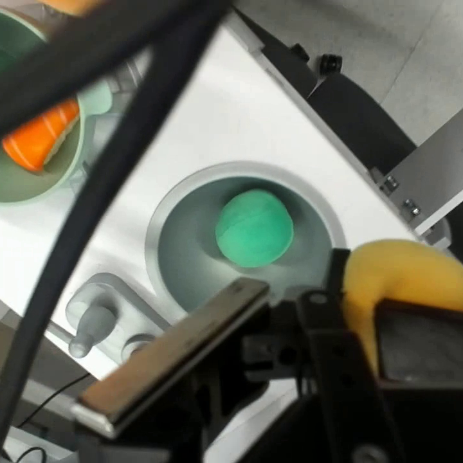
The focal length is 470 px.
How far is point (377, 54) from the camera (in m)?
1.169
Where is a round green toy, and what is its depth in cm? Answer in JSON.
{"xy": [256, 227], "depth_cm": 37.8}
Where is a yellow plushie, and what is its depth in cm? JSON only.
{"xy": [399, 271], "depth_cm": 14.2}
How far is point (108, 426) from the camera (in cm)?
8.4
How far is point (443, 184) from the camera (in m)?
0.492
